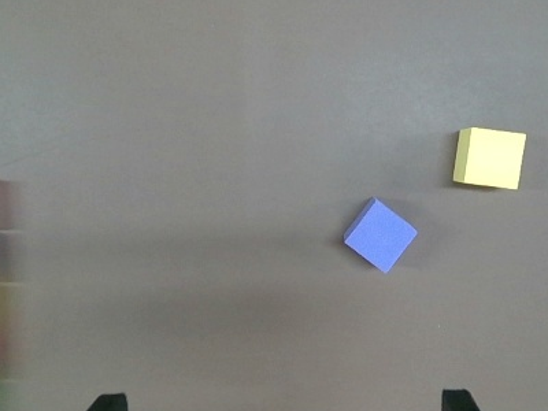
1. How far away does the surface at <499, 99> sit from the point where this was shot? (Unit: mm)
612 mm
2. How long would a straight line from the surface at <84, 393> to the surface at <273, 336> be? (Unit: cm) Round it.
26 cm
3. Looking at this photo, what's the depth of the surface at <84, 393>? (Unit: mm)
714 mm
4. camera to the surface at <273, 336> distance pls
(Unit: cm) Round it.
68 cm
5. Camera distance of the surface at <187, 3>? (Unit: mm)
648 mm
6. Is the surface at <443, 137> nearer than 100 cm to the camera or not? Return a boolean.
true
